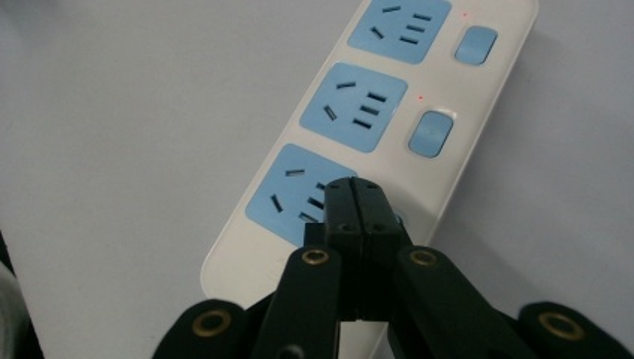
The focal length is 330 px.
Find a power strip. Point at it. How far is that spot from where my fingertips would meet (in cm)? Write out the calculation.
Where the fingertips would meet: at (342, 198), depth ≈ 11.2 cm
Power strip: at (391, 115), depth ≈ 12.3 cm
Forward = object depth - fingertip depth = 12.3 - 11.2 = 1.1 cm
Right of the fingertips ≈ 1.9 cm
Down from the fingertips ≈ -3.1 cm
Straight-line distance = sqrt(forward^2 + right^2 + down^2) = sqrt(1.1^2 + 1.9^2 + (-3.1)^2) = 3.8 cm
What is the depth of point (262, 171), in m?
0.130
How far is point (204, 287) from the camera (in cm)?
12.1
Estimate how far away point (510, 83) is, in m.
0.148
